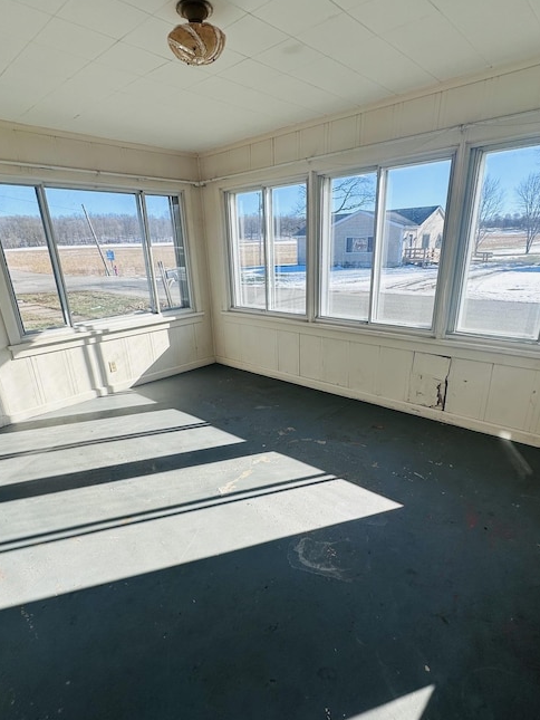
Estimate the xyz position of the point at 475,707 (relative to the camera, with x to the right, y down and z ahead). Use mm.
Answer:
(717, 1212, 1240)

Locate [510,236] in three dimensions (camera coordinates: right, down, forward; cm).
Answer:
(178, -90, 295)

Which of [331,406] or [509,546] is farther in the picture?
[331,406]

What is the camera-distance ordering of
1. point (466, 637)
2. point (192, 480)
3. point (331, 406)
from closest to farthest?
1. point (466, 637)
2. point (192, 480)
3. point (331, 406)

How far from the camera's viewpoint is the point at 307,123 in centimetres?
382

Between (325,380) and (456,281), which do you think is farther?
(325,380)

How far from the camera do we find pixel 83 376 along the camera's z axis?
419cm

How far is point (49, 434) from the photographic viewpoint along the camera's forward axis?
3.42 metres

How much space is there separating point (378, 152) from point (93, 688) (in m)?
3.96

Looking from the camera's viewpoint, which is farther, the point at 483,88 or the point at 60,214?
the point at 60,214

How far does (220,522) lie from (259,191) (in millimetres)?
3640

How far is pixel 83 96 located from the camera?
2988 millimetres

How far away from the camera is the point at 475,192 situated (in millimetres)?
3056

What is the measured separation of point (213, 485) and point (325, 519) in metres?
0.81

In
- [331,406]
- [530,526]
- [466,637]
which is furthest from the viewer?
[331,406]

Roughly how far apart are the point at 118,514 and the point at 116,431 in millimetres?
1256

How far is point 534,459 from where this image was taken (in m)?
2.78

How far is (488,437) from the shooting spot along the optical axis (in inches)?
123

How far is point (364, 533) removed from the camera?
2094 millimetres

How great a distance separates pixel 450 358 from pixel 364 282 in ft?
3.56

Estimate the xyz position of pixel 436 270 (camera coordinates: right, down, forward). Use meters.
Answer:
(1.39, -0.72, 3.30)

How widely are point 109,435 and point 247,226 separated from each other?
2.89m

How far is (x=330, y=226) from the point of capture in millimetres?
3971
